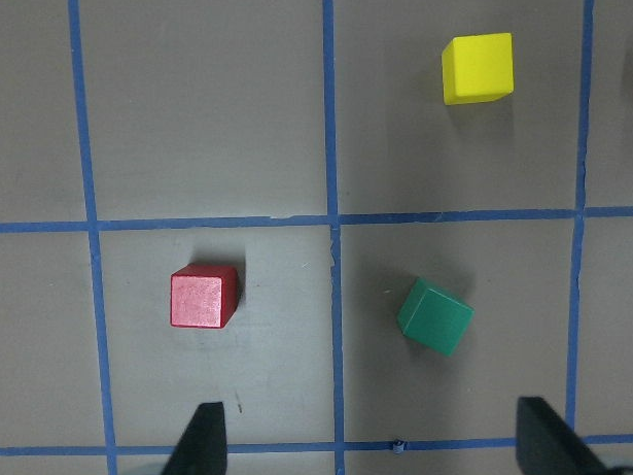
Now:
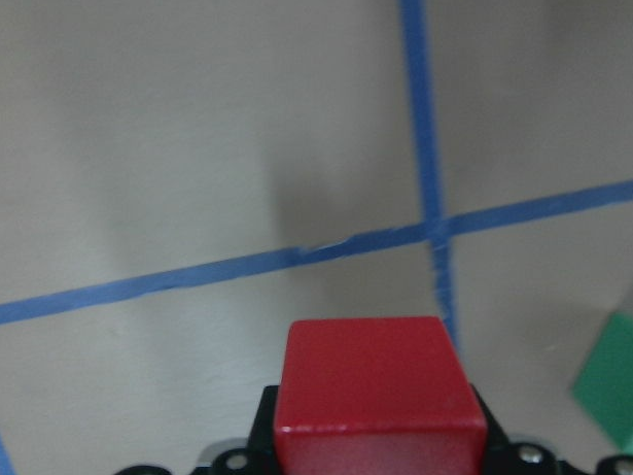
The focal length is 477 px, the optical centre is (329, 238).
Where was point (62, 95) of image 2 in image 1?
[175, 132]
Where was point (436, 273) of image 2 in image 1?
[332, 242]
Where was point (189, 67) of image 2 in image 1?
[233, 129]
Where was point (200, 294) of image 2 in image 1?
[217, 233]
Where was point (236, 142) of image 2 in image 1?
[247, 164]
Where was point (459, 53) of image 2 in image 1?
[351, 141]
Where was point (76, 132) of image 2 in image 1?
[178, 148]
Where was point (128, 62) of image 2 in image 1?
[207, 123]
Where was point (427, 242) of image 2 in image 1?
[329, 225]
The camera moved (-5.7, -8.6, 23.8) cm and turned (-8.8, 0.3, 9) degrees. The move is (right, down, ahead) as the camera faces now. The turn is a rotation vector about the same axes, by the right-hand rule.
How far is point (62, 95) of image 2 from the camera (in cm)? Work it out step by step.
Same point in image 1: (175, 132)
Lens distortion: small
Corrected for the turn = (175, 132) rotated by (8.8, -0.3, -9) degrees = (144, 79)
Disparity in x = 144 - 62 = 82 px
Pixels from centre = 144 - 329 = -185 px
Depth = (focal length * move right - pixels from centre * move ahead) / disparity = (477 * (-5.7) - (-185) * 23.8) / 82 = (-2718.9 - (-4403)) / 82 = 1684.1 / 82 = 20.5 cm
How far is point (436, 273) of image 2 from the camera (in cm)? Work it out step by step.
Same point in image 1: (332, 242)
Lens distortion: small
Corrected for the turn = (332, 242) rotated by (8.8, -0.3, -9) degrees = (324, 168)
Disparity in x = 324 - 436 = -112 px
Pixels from centre = 324 - 329 = -5 px
Depth = (focal length * move right - pixels from centre * move ahead) / disparity = (477 * (-5.7) - (-5) * 23.8) / (-112) = (-2718.9 - (-119)) / (-112) = -2599.9 / (-112) = 23.2 cm
